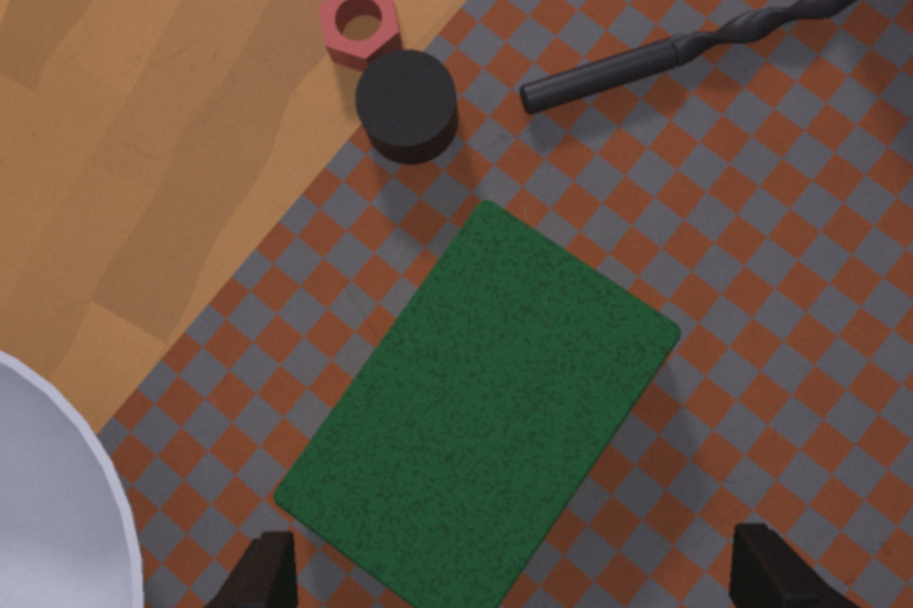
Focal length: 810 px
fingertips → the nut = 0.216 meters.
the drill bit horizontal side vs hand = Right.
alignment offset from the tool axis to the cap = 0.023 meters left / 0.070 meters up.
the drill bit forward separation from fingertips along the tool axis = 0.170 meters.
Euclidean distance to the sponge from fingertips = 0.107 meters.
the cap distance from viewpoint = 0.263 meters.
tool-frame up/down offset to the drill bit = 0.088 meters up.
